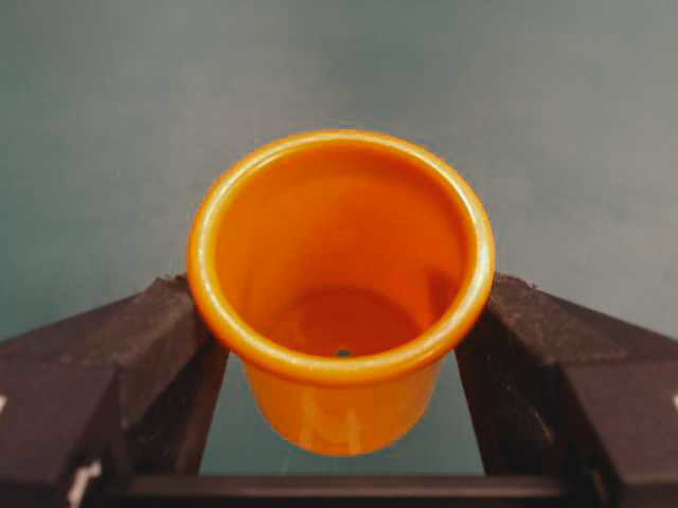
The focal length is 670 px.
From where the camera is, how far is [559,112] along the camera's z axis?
13.63 inches

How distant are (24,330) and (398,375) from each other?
0.220m

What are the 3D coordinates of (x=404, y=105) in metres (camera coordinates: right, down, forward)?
(0.040, -0.075, 0.348)

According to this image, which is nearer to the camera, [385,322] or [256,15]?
[385,322]

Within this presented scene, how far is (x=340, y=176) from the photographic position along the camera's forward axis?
14.4cm

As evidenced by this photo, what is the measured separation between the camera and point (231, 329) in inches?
4.43

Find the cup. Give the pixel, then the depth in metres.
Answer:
[341, 275], 0.162 metres

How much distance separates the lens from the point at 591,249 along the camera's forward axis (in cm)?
30.6

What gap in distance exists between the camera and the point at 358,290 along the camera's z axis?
164 millimetres

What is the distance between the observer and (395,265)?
15.6 cm

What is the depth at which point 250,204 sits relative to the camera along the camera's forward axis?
0.455 ft

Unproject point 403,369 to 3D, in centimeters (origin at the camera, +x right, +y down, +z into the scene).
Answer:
(1.2, 1.9, 10.7)

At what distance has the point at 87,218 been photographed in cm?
30.6

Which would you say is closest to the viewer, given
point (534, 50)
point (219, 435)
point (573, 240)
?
point (219, 435)

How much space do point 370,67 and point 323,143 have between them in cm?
23.7

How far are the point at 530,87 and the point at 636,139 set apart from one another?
59 mm

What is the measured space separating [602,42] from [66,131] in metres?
0.291

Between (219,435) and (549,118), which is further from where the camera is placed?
(549,118)
